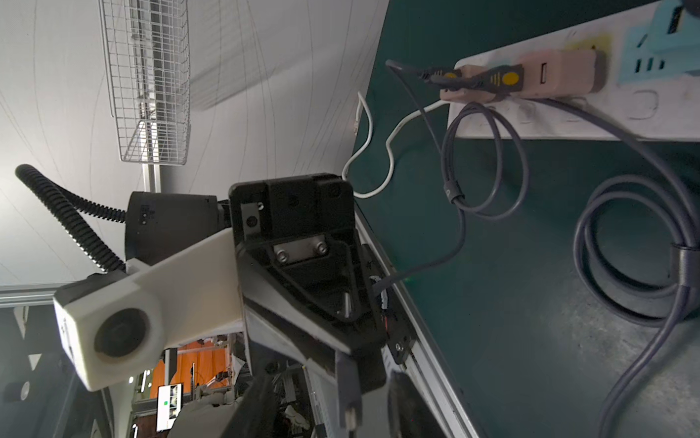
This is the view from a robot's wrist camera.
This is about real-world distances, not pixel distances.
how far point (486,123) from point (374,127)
About 288 millimetres.
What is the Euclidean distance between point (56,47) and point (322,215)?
About 571 millimetres.
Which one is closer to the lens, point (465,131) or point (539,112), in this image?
Point (539,112).
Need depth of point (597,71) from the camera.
About 247 millimetres.
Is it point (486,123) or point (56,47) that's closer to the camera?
Point (486,123).
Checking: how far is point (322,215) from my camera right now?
About 184 millimetres.
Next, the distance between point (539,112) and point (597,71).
About 50 millimetres.
